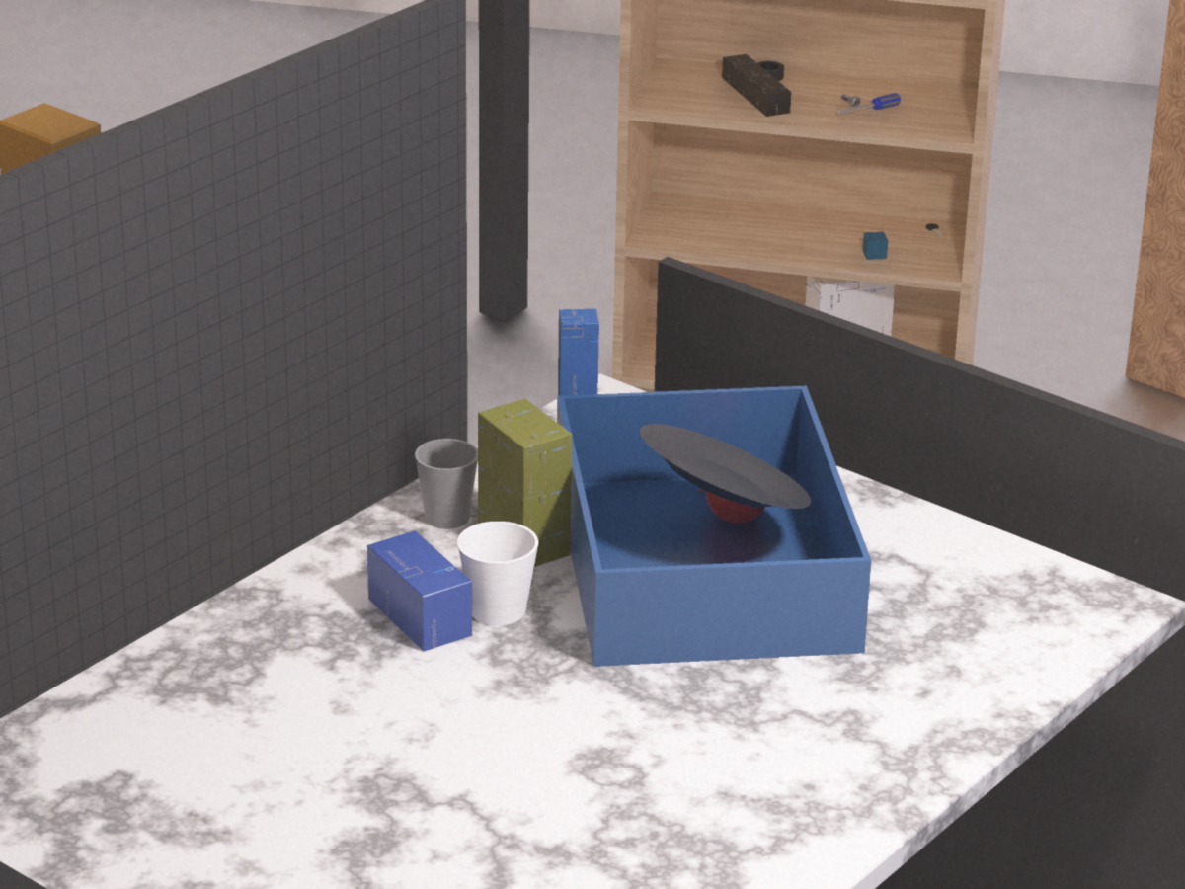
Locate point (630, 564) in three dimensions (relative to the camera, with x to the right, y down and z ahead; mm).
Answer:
(44, 138, 3441)

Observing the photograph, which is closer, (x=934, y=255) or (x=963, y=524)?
(x=963, y=524)

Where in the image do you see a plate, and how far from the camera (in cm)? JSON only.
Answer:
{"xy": [724, 468], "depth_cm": 346.4}

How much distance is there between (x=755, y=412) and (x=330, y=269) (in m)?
0.572

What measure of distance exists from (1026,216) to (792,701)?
2.983m

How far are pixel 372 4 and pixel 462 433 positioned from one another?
3059 mm

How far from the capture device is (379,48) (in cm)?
366.6

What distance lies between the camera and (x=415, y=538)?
10.987ft

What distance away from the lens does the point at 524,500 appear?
338.5 centimetres

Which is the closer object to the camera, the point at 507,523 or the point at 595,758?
the point at 595,758

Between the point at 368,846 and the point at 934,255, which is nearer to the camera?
the point at 368,846

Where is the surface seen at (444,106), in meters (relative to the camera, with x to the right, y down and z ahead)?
(-0.188, -0.430, 3.805)

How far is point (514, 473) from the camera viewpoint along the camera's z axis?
3.385m

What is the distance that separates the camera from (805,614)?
3259 millimetres

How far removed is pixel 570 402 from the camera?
11.634 ft

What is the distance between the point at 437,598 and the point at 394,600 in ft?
0.243

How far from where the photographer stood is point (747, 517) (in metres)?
3.495

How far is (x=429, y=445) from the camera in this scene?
3513 mm
